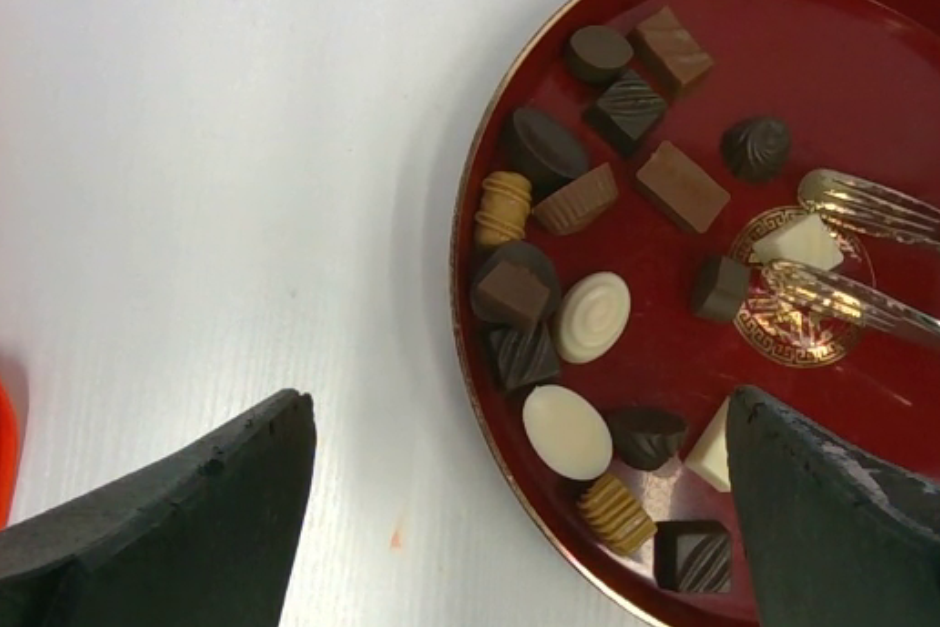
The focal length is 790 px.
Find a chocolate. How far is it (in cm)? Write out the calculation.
Pixel: (625, 112)
Endpoints: (602, 138), (651, 89)
Apparent size = √((651 - 602)² + (138 - 89)²) = 69 px
Actual size ≈ 2.8 cm
Depth = focal length × actual size / apparent size = 790 × 2.8 / 69 = 32.1 cm
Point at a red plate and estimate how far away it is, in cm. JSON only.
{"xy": [926, 101], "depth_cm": 35.7}
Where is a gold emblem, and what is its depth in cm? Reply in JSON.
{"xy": [796, 338], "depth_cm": 33.2}
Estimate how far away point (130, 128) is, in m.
0.303
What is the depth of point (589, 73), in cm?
31.9
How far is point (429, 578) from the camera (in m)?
0.301
